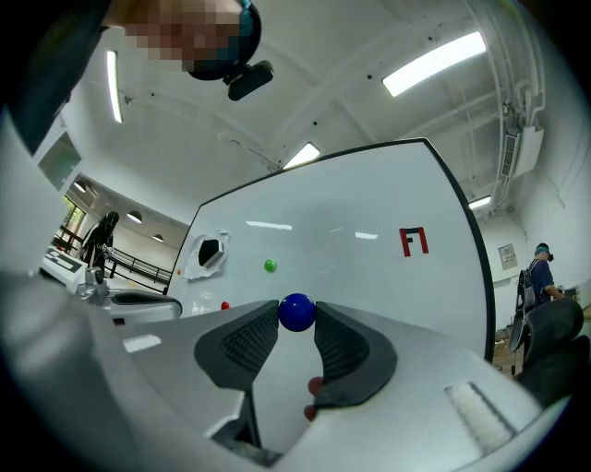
[request] Which is farther out, the surface at column 399, row 343 or the surface at column 403, row 238?
[reply] the surface at column 403, row 238
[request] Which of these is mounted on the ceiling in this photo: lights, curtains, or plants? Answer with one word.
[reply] Lights
[request] i need the depth for the blue magnet at column 297, row 311
[reply] 104 millimeters
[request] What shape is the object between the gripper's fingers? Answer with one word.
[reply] Round
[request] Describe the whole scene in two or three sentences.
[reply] A gripper with dark, ridged fingers is in front of a large whiteboard that has a few small coloured round objects and some red and black pieces on it. The room has white walls and a white ceiling with bright lights. A person wearing a cap stands near a dark chair on the right, and part of another person is visible at the top left.
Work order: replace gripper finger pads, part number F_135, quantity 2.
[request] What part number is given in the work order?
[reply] The part number is F_135.
